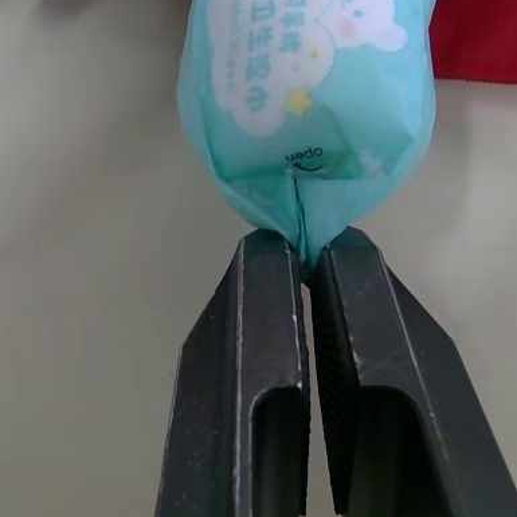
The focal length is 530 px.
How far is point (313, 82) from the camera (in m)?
0.08
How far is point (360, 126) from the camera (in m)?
0.08
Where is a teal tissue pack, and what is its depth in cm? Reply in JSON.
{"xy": [306, 100], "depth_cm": 8.3}
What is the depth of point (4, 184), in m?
0.13
